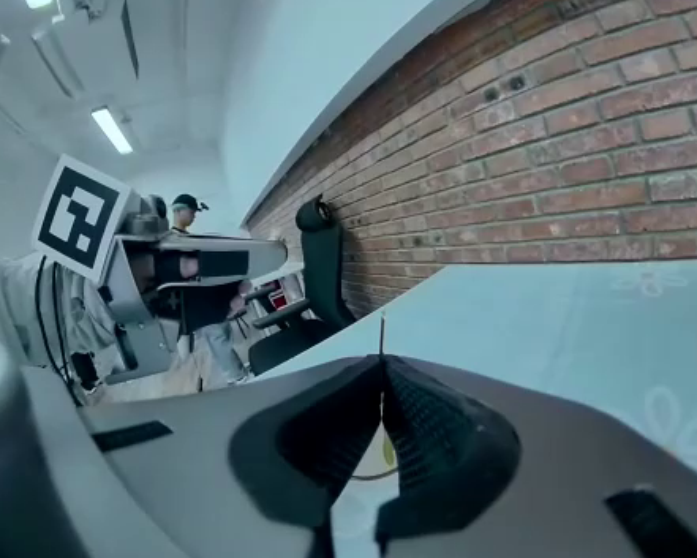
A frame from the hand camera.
The Euclidean distance from the surface at 297,312 to the surface at 290,403 measures 0.90 metres.
In terms of distance to the camera, between the surface at 290,403 and the surface at 297,312 the larger belongs to the surface at 297,312.
Measured from the camera, the surface at 595,297 is 0.28 metres away.
From the camera's viewpoint, the farther of the surface at 340,179 and the surface at 222,71 is the surface at 222,71.
